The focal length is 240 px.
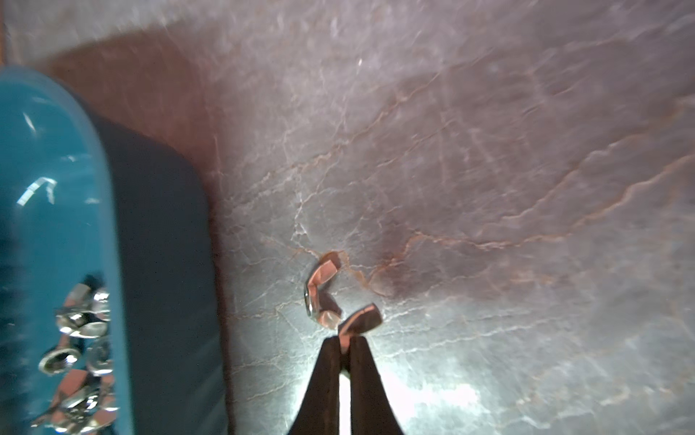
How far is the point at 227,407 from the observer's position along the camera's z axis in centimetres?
14.2

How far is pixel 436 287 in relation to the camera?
0.124 m

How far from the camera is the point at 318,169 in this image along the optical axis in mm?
134

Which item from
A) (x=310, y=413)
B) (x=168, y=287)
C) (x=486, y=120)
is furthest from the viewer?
(x=486, y=120)

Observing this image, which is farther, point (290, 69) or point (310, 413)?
point (290, 69)

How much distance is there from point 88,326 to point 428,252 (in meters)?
0.204

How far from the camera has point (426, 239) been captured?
125 mm

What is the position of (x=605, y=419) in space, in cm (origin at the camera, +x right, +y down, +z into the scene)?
(12.1, 8.9, 11.2)

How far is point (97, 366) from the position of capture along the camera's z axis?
0.141m

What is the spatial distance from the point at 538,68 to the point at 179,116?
196 mm

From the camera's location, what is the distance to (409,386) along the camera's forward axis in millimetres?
126

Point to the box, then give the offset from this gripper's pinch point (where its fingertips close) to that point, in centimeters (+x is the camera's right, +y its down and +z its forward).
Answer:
[56, 170], offset (-18.2, -7.6, 5.9)

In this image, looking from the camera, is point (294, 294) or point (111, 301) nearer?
point (111, 301)

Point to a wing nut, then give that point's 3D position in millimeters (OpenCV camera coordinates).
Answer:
[314, 297], at (-15, 41, 128)

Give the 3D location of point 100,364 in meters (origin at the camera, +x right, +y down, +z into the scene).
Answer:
(-0.140, 0.081, 0.141)

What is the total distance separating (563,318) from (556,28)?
0.129 metres

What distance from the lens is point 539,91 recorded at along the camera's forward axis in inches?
4.61

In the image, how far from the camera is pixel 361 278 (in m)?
0.130

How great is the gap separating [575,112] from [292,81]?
142 mm
